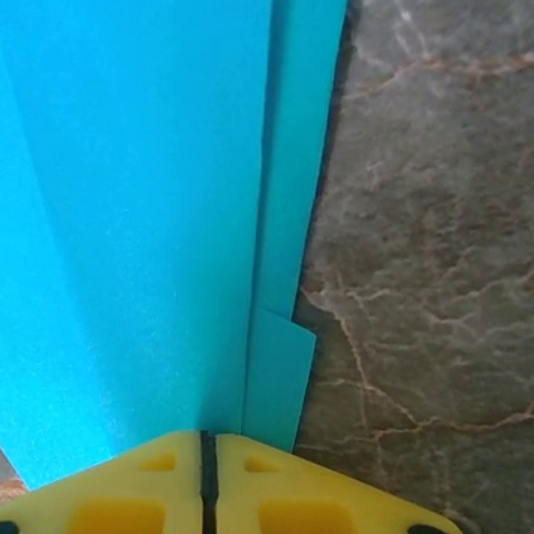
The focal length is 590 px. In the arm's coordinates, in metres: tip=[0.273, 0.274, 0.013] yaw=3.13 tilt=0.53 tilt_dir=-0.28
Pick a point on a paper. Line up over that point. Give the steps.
Paper: pixel (53, 156)
Going straight down, the gripper lands at: (216, 460)
Offset right in the picture ≈ -0.027 m
Offset up in the picture ≈ 0.047 m
Picture right, in the arm's axes = (cos(yaw), sin(yaw)) = (cos(3.13), sin(3.13)) = (-1.000, 0.012)
Picture up, in the arm's axes = (-sin(yaw), cos(yaw)) = (-0.012, -1.000)
Move = offset right × picture right + offset up × picture up = -0.027 × (-1.000, 0.012) + 0.047 × (-0.012, -1.000) = (0.026, -0.047) m
Target = tip + move = (0.273, 0.274) + (0.026, -0.047) = (0.299, 0.227) m
Distance to move = √(0.026² + (-0.047)²) = 0.054 m
Lined up before the move (within 0.02 m)? 0.054 ≥ 0.02, so no
